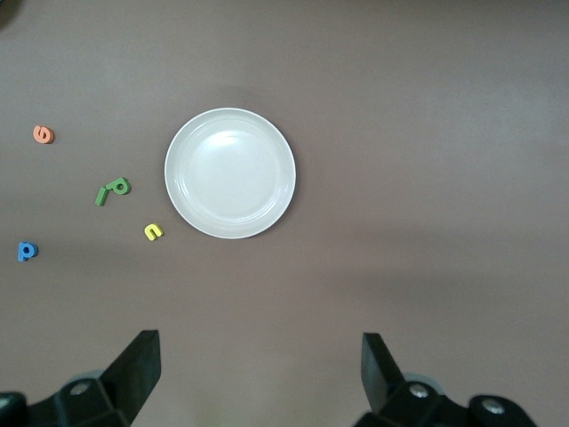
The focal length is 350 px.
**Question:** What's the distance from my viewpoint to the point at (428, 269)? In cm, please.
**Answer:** Somewhere near 57.7 cm.

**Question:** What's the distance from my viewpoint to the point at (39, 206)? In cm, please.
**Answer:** Somewhere near 55.6 cm.

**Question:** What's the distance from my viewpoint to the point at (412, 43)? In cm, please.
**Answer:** Somewhere near 51.0 cm.

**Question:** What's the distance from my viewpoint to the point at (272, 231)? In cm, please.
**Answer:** Somewhere near 56.5 cm.

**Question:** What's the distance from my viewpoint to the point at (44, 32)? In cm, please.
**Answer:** Somewhere near 50.5 cm.

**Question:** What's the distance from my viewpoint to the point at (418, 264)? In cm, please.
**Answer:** Somewhere near 57.5 cm.

